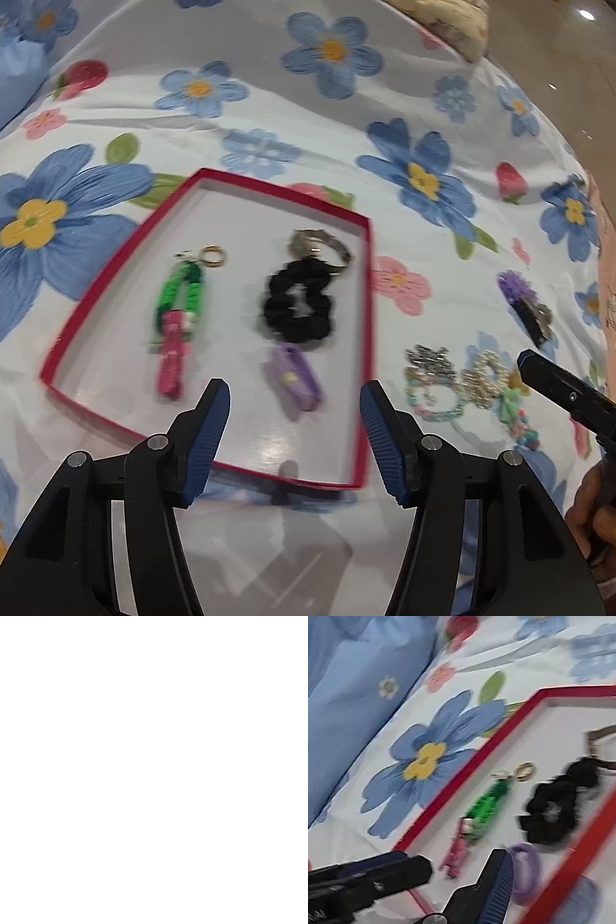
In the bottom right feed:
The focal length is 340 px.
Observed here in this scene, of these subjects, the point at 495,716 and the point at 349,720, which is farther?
the point at 349,720

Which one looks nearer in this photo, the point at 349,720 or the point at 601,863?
the point at 601,863

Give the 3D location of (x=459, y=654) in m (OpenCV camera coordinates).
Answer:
(-0.014, -0.235, 0.679)

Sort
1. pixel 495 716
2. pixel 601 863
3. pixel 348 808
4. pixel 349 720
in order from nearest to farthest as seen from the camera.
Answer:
pixel 601 863 < pixel 495 716 < pixel 348 808 < pixel 349 720

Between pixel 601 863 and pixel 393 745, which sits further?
pixel 393 745

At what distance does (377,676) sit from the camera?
722 mm

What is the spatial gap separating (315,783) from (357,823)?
0.696 ft

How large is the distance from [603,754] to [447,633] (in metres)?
0.570

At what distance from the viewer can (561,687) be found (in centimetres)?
39.6

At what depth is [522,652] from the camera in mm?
523

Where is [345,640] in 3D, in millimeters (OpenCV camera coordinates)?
(-337, -332, 834)

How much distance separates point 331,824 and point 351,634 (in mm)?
511

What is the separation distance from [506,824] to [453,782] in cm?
10.2

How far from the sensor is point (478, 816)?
1.097 ft

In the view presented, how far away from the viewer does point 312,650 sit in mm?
821

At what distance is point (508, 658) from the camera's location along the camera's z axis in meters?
0.549

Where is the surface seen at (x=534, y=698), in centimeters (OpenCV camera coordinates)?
(9.2, -9.4, 42.8)

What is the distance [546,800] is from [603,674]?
20.9cm

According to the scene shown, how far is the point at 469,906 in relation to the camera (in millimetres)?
91

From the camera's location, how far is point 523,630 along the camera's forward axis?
0.546 meters

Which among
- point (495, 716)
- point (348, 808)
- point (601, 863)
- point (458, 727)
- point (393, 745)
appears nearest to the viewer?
point (601, 863)

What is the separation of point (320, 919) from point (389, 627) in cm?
76.3

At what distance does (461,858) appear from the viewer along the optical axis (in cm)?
32.1
